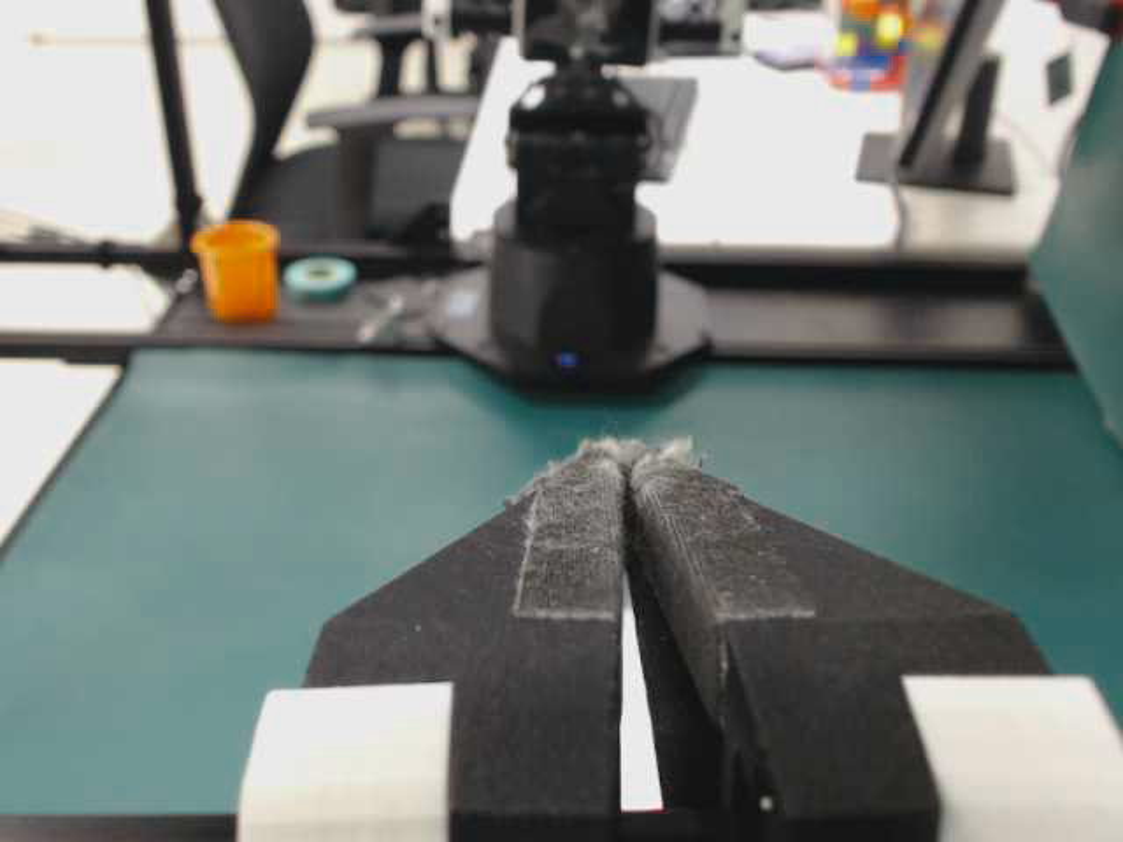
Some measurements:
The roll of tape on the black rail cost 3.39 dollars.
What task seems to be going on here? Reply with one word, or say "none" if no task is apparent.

None

Tell me the distance from the viewpoint to the orange cup at 237,267. [centimetres]

82.8

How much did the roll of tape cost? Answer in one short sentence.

The roll of tape cost 3.39 dollars.

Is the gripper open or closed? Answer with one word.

Closed

Looking at the orange cup at 237,267, how wide is it in centimetres?

5.5

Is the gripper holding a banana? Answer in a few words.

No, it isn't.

